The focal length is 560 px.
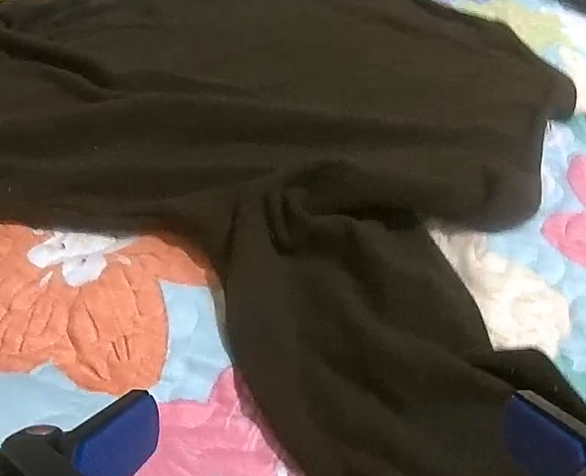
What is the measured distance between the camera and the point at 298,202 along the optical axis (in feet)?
0.90

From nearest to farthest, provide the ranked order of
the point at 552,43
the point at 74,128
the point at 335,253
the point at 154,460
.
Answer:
the point at 154,460
the point at 335,253
the point at 74,128
the point at 552,43

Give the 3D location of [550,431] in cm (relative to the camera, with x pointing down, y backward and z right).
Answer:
(4.0, -10.4, 5.4)

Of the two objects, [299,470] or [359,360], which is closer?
[299,470]

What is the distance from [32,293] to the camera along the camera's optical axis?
25.6 cm

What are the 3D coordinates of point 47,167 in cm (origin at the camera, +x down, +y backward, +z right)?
(-4.1, -29.9, -14.0)

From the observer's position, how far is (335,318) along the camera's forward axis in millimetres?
245

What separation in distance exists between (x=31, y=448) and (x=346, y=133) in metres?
0.28

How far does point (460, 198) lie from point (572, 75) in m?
0.25

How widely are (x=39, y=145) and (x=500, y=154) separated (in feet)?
0.92

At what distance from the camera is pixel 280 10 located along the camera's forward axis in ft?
1.52

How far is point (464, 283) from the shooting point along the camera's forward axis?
271 millimetres

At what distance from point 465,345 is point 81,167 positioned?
22.2cm

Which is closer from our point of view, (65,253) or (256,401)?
(256,401)

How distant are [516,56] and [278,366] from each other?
13.69 inches

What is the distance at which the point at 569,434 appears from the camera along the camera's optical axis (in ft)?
0.32

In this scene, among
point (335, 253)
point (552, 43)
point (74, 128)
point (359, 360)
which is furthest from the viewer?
point (552, 43)

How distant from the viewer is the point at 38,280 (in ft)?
0.86

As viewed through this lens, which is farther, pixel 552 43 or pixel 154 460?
pixel 552 43

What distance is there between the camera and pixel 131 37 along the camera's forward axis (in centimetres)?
41.9

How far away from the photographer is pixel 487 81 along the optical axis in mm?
394

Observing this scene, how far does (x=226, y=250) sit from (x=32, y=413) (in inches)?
4.76

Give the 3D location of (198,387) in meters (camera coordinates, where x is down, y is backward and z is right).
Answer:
(0.062, -0.229, -0.040)
